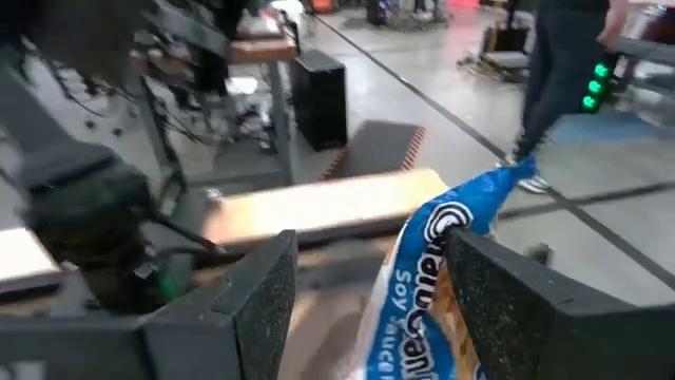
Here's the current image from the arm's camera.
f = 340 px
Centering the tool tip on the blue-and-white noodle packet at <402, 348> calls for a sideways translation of 14mm right.
